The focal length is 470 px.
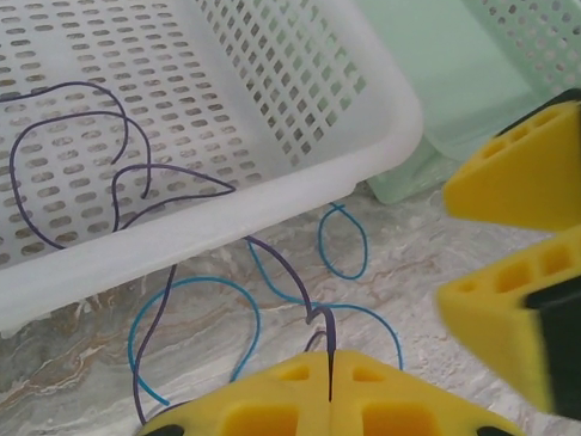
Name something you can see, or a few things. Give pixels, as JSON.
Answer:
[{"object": "dark purple cable", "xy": [287, 266]}]

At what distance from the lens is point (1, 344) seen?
0.226 metres

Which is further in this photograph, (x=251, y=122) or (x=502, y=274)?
(x=251, y=122)

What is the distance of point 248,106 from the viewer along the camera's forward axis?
31.4 centimetres

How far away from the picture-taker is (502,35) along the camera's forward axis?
1.453 ft

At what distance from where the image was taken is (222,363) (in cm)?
25.0

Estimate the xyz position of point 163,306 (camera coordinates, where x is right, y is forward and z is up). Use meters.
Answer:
(-0.067, 0.254, -0.046)

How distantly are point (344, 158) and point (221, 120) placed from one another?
0.139 metres

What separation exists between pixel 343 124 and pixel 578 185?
0.398 ft

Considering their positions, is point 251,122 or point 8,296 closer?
point 8,296

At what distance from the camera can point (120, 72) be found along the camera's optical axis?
303 millimetres

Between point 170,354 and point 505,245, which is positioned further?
point 505,245

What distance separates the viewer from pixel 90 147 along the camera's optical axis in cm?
27.5

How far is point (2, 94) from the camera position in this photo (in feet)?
0.898

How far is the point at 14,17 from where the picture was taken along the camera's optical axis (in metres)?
0.299

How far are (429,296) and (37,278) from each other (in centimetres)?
23.3

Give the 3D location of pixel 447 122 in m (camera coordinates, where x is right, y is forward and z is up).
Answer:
(0.132, 0.383, 0.080)

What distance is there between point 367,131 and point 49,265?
15.5cm
